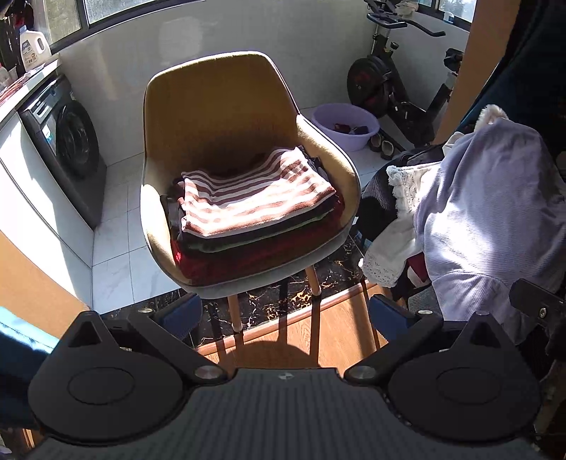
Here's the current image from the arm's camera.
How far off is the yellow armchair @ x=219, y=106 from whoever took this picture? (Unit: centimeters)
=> Approx. 71.1 centimeters.
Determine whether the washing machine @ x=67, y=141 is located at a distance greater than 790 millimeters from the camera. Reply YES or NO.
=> YES.
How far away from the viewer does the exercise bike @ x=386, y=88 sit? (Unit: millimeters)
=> Approx. 1443 millimeters.
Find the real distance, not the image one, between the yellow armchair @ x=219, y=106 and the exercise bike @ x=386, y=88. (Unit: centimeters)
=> Approx. 126.1 centimeters.
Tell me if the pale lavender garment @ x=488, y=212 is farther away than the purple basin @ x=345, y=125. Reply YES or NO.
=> NO.
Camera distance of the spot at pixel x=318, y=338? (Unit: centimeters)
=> Approx. 96.7 centimeters.
